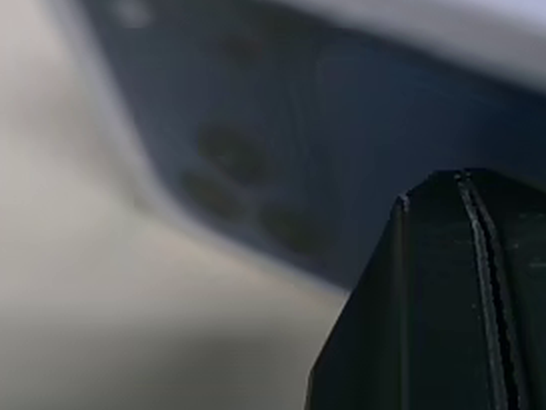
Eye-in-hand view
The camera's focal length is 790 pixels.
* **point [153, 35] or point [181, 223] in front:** point [153, 35]
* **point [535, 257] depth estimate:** 3 inches
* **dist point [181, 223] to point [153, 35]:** 2 inches
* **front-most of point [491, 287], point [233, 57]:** point [491, 287]
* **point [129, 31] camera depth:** 5 inches
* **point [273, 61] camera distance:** 4 inches
